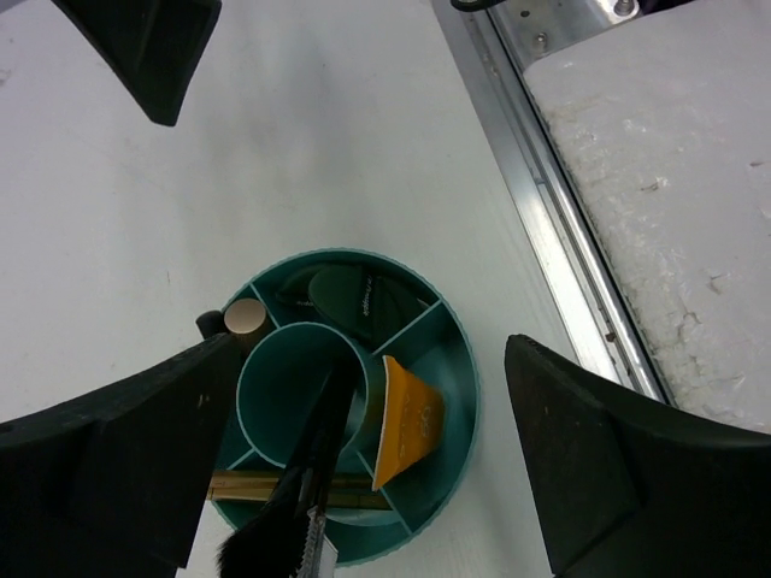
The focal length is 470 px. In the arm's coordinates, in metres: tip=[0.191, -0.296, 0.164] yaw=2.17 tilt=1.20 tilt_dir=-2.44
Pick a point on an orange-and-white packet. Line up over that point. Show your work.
Orange-and-white packet: at (413, 416)
Going straight down, the gripper lands at: (409, 370)
Gap right in the picture ≈ -0.002 m
Gap up in the picture ≈ -0.018 m
Picture right, in the arm's axes = (cos(yaw), sin(yaw)) = (cos(2.17), sin(2.17)) = (-0.564, 0.826)
Picture up, in the arm's axes = (-sin(yaw), cos(yaw)) = (-0.826, -0.564)
Move = gap right × picture right + gap up × picture up = -0.002 × (-0.564, 0.826) + (-0.018) × (-0.826, -0.564) = (0.016, 0.008) m
Goal = tip + move = (0.191, -0.296) + (0.016, 0.008) = (0.207, -0.288) m
Distance to move = √(0.016² + 0.008²) = 0.018 m
Lined up to begin with (within 0.02 m)? 0.018 < 0.02, so yes
